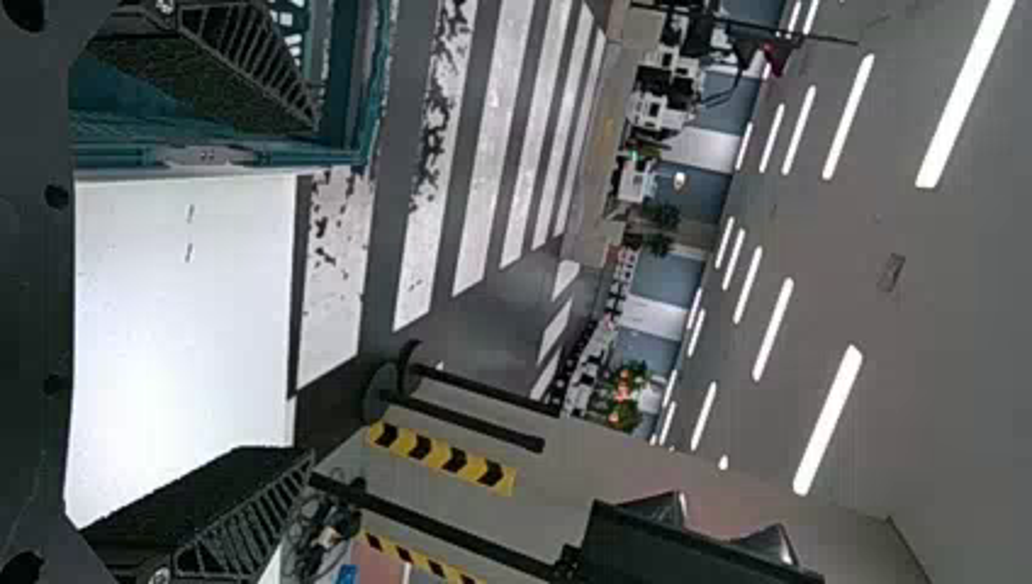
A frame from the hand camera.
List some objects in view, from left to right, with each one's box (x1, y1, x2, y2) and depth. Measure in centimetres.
1. teal plastic crate: [71, 0, 392, 170]; 32.9 cm
2. black stanchion post: [309, 472, 560, 582]; 179.6 cm
3. black stanchion post: [380, 389, 545, 453]; 243.2 cm
4. black stanchion post: [399, 341, 560, 419]; 297.7 cm
5. green potted plant: [608, 399, 643, 433]; 1099.6 cm
6. green potted plant: [643, 234, 674, 258]; 1416.8 cm
7. green potted plant: [643, 200, 682, 231]; 1400.0 cm
8. black office chair: [660, 17, 682, 46]; 795.9 cm
9. black office chair: [667, 78, 701, 112]; 894.0 cm
10. black office chair: [679, 15, 716, 58]; 880.7 cm

